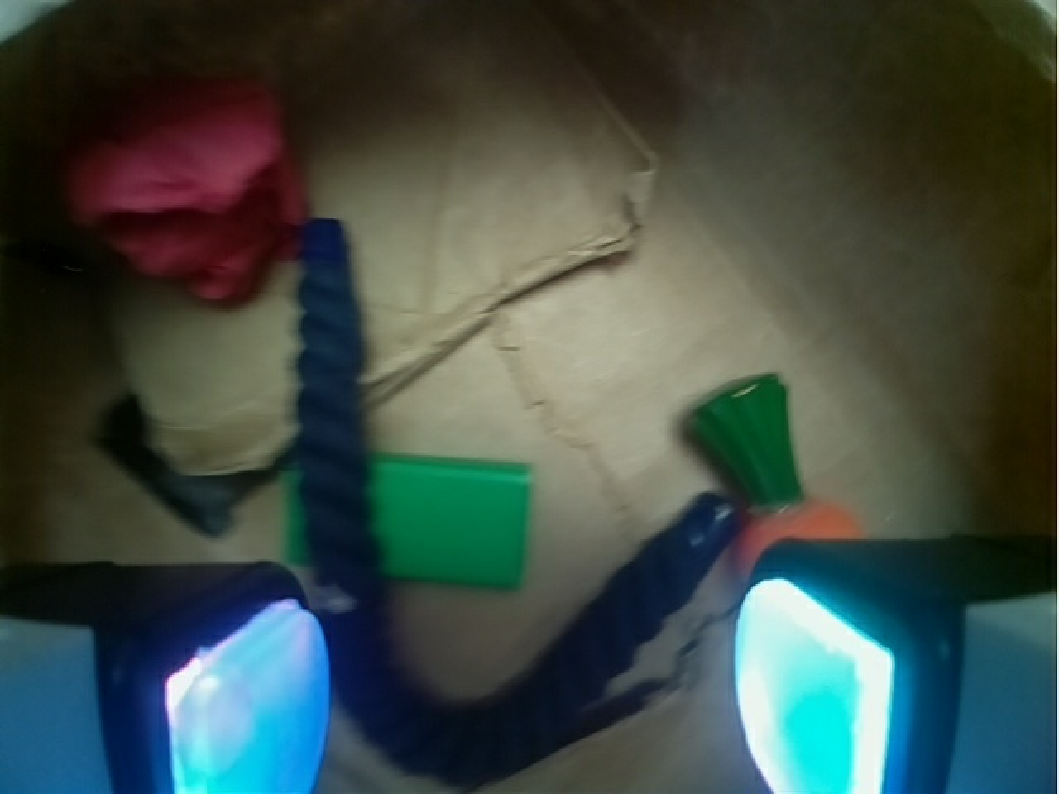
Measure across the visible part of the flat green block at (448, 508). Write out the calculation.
Actual size ≈ 3.1 cm
Edges: (443, 582), (452, 460)
Apparent size = √((452 − 443)² + (582 − 460)²) = 122 px
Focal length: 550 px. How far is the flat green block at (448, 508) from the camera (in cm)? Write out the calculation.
Distance from the camera = focal length × actual size ÷ apparent size = 550 × 3.1 ÷ 122 = 14.0 cm
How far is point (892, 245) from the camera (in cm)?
13.2
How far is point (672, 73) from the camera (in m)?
0.145
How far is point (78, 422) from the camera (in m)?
0.158
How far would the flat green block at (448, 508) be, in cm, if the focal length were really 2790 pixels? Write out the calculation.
Distance from the camera = focal length × actual size ÷ apparent size = 2790 × 3.1 ÷ 122 = 70.9 cm
